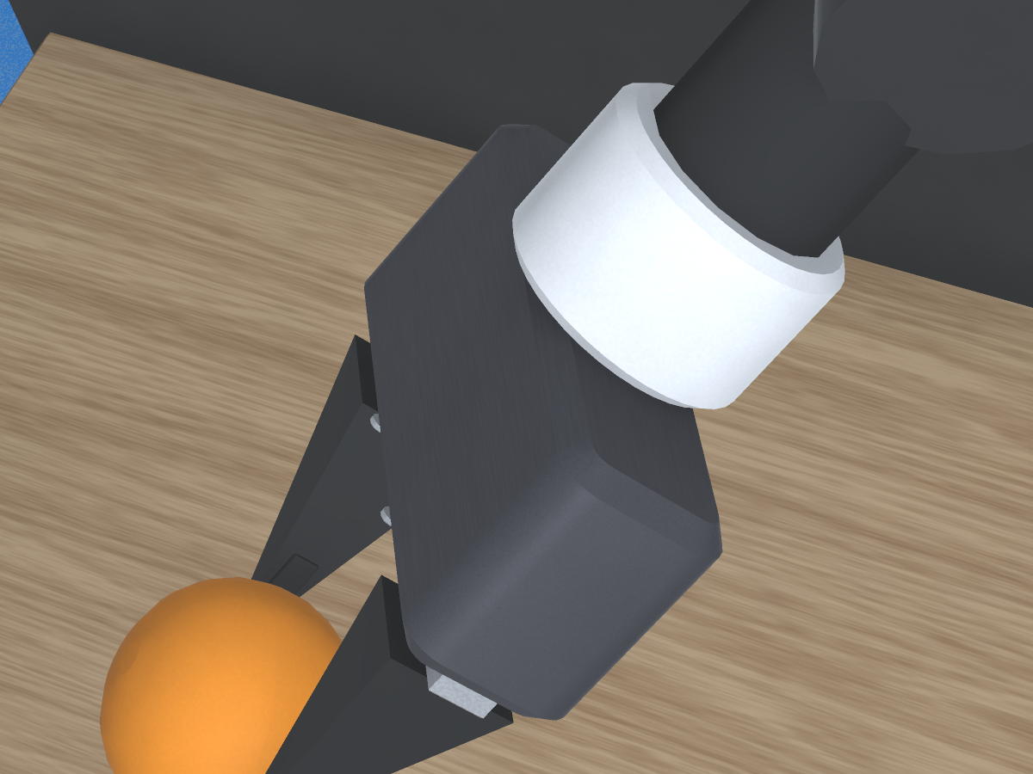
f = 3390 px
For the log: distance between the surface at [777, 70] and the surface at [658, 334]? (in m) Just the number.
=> 0.059
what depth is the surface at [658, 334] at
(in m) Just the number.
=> 0.688
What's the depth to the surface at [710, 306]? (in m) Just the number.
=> 0.685
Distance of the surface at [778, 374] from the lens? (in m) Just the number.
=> 0.953
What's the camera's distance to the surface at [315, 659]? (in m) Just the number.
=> 0.756
